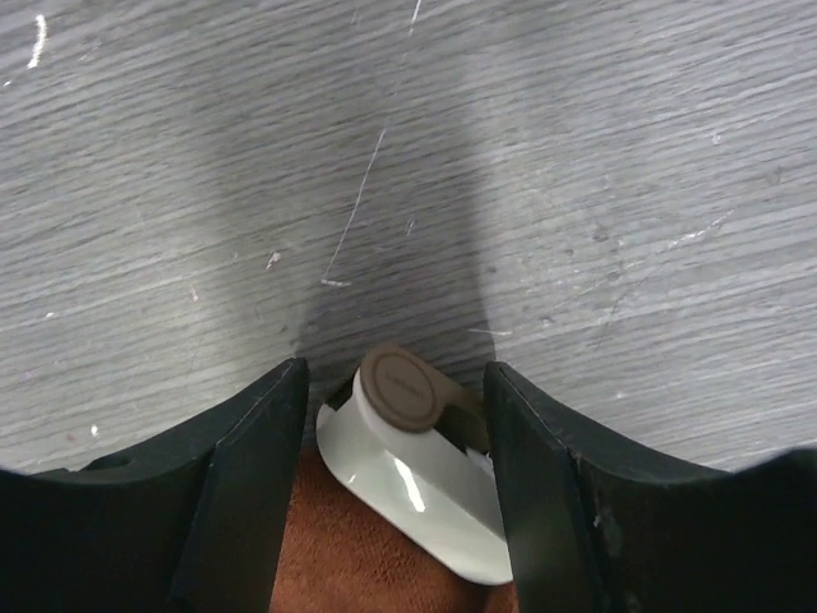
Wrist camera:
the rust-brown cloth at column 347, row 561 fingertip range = 5 cm.
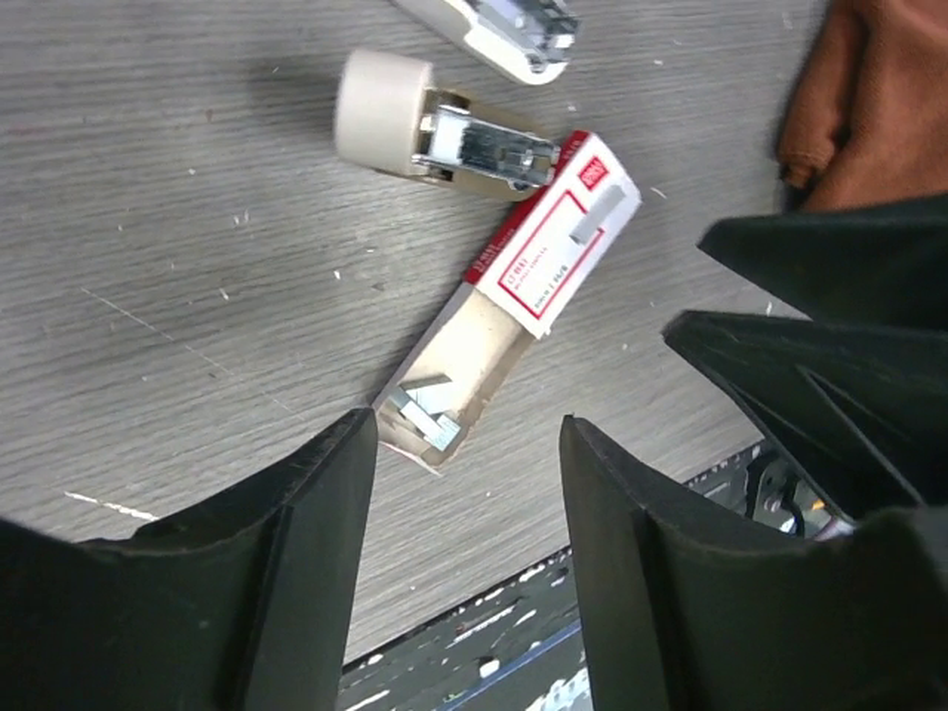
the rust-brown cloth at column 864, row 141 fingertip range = 24 cm.
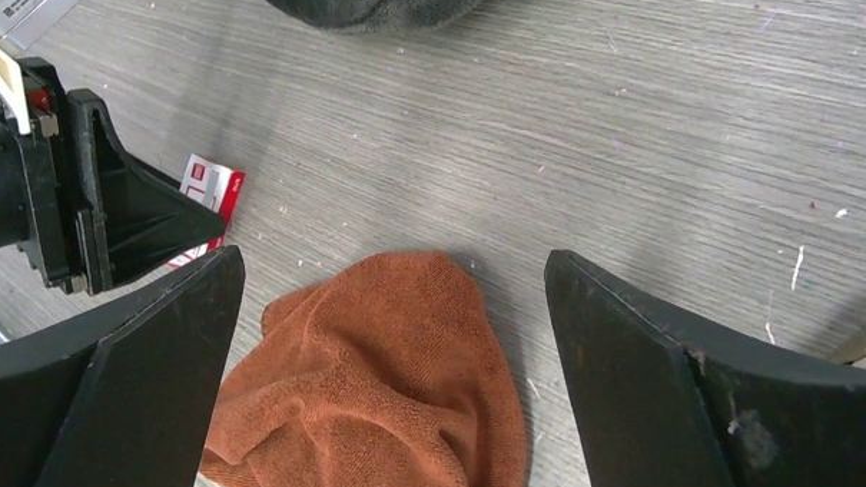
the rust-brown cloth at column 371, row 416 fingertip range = 10 cm.
